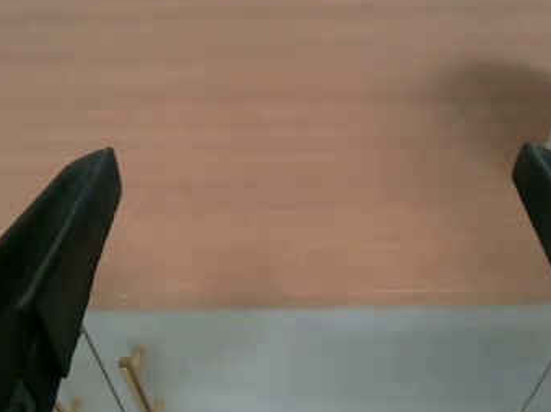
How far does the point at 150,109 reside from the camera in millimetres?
542

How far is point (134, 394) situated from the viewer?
46.5 centimetres

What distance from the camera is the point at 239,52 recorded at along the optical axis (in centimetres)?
63.1

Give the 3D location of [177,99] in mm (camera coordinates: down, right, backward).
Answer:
(-114, -103, -554)

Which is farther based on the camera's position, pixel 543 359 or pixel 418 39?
pixel 418 39

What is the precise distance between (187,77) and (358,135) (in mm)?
212

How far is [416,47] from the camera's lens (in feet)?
2.081

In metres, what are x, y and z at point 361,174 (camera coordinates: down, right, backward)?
(-0.029, 0.077, -0.463)

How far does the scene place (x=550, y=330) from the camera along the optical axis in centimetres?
43.1

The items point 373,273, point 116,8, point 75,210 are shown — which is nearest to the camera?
point 75,210

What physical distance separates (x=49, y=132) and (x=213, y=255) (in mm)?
240

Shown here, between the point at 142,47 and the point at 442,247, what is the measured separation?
0.443 m

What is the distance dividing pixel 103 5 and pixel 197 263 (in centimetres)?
51.9

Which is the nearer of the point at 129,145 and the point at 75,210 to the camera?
the point at 75,210

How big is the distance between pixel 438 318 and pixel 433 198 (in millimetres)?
99

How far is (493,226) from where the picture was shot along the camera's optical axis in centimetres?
41.5

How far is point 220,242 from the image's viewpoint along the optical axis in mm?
407

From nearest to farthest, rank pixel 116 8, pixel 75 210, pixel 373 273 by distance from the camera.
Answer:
1. pixel 75 210
2. pixel 373 273
3. pixel 116 8

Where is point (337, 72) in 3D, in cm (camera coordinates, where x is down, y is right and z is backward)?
(-15.4, 7.1, -59.3)

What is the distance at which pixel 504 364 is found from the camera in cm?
47.5

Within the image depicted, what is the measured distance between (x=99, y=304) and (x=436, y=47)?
49.3cm

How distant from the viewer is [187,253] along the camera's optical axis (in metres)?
0.399

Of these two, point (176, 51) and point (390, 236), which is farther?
point (176, 51)
